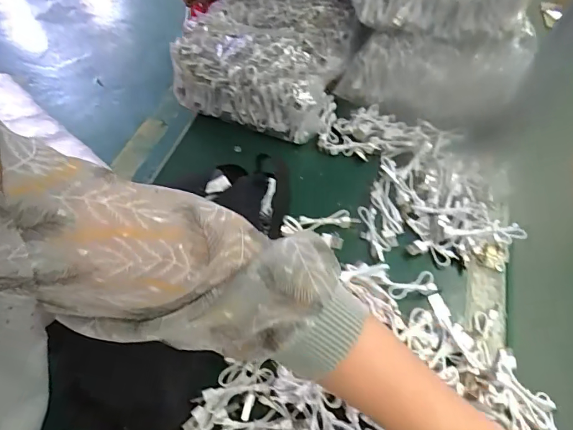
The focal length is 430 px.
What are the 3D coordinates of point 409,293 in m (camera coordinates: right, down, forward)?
(0.129, 0.083, 0.454)

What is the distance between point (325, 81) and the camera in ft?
1.954

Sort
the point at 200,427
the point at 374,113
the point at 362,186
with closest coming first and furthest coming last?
the point at 200,427 → the point at 362,186 → the point at 374,113

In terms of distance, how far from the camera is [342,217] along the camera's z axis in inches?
20.09

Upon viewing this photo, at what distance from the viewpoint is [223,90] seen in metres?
0.562

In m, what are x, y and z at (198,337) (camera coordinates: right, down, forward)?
(-0.055, 0.076, 0.271)

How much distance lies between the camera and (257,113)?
576 millimetres

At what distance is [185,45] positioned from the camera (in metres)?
0.567

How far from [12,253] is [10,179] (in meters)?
0.033

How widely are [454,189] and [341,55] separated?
0.822 feet

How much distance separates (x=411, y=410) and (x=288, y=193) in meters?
0.286

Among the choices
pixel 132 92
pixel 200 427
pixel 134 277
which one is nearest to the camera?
pixel 134 277

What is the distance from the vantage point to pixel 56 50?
1722mm

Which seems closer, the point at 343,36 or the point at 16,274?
the point at 16,274

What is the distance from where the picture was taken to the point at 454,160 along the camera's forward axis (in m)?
0.533

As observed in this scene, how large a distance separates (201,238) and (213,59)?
36.7 centimetres

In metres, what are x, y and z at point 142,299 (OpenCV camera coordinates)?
(-0.084, 0.049, 0.252)

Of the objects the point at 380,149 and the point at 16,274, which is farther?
the point at 380,149

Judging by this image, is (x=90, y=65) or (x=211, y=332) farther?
(x=90, y=65)

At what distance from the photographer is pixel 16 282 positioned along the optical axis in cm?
20.6

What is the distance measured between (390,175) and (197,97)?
0.278 m

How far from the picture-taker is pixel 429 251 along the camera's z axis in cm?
49.0

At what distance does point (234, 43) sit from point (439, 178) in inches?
12.28
